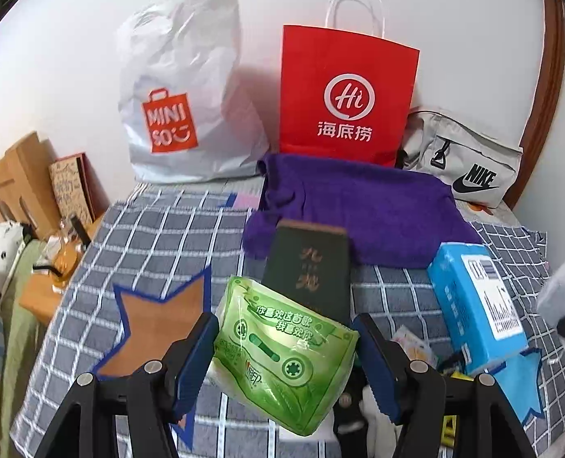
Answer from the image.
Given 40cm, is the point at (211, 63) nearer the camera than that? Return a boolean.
True
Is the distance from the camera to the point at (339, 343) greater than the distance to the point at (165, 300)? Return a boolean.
False
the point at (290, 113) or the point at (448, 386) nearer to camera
The point at (448, 386)
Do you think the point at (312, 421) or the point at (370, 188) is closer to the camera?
The point at (312, 421)
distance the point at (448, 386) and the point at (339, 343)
5.2cm
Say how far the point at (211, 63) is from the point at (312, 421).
37.9cm
